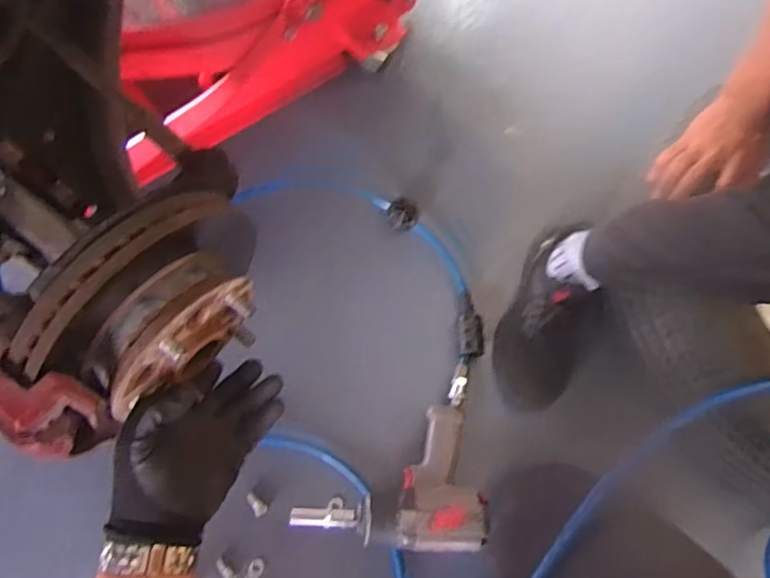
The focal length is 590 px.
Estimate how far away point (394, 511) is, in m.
0.741
